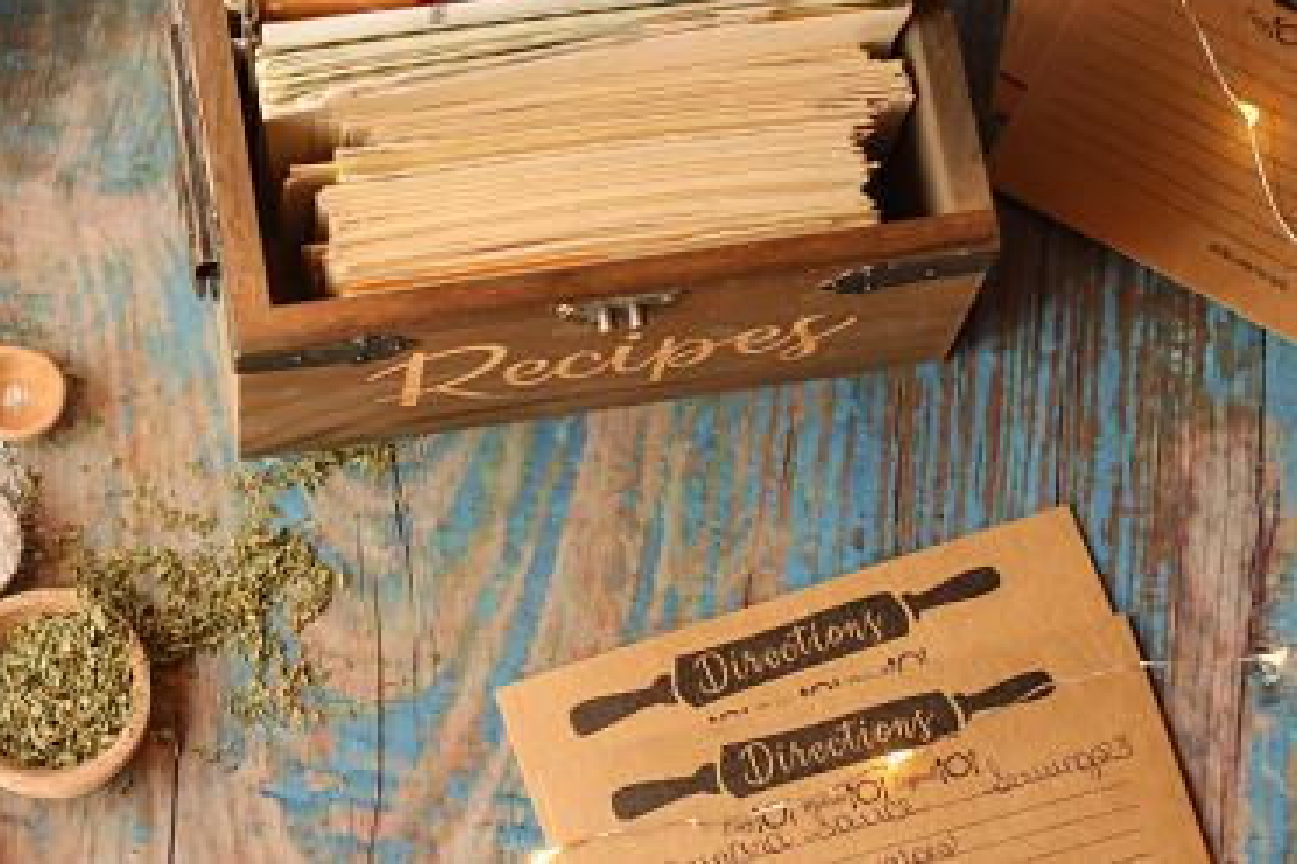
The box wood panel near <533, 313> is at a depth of 63 cm.
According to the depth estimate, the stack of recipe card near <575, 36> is 63 cm from the camera.
